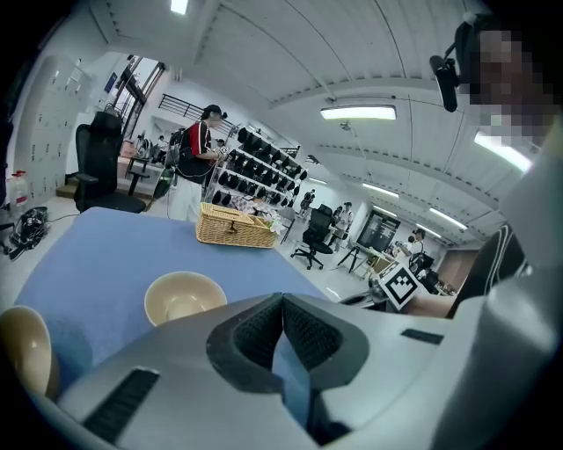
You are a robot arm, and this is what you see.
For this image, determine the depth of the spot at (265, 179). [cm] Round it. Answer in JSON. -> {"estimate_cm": 279}
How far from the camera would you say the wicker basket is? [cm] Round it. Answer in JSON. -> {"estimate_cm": 42}
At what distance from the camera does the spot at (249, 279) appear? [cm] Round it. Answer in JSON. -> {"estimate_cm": 34}
